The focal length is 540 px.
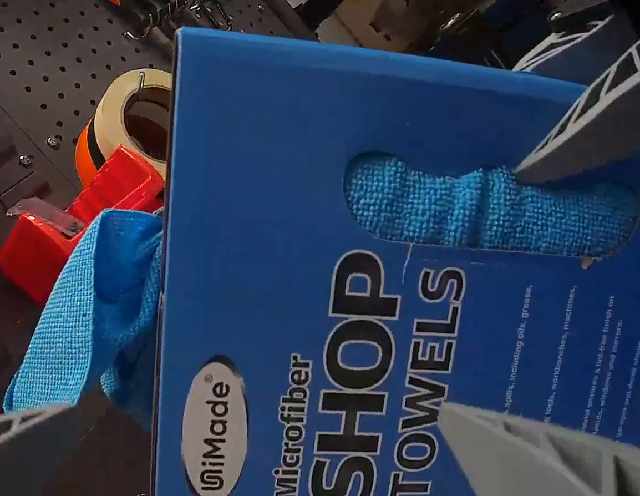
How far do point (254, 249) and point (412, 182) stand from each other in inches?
2.34

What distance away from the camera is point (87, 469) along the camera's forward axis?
44.1 cm

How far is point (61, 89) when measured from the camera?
56.1 centimetres

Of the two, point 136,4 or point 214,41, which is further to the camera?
point 136,4

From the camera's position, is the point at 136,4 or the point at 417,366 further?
the point at 136,4

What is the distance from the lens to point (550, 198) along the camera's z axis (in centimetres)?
20.4

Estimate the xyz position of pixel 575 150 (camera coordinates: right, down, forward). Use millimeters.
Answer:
(90, -34, 191)

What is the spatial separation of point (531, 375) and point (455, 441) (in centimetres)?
12.0

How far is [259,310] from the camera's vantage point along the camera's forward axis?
18.5cm

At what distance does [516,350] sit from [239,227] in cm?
11.7

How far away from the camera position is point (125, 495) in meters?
0.453

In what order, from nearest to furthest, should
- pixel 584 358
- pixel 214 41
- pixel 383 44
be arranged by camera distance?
pixel 214 41 < pixel 584 358 < pixel 383 44

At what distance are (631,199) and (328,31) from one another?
0.996m

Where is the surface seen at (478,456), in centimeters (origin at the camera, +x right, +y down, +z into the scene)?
(3.0, 3.9, 10.1)

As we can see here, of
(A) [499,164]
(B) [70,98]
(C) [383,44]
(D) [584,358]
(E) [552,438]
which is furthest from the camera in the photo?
(C) [383,44]

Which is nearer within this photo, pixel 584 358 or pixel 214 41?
pixel 214 41

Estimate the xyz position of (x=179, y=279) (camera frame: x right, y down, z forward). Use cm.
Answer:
(-4.6, 1.1, 17.8)

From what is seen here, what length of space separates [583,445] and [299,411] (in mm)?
122

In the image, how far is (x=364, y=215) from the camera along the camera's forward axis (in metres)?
0.189

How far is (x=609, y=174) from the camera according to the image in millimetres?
209

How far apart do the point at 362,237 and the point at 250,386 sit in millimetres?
66

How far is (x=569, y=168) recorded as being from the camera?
0.637 feet

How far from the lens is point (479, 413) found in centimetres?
10.4
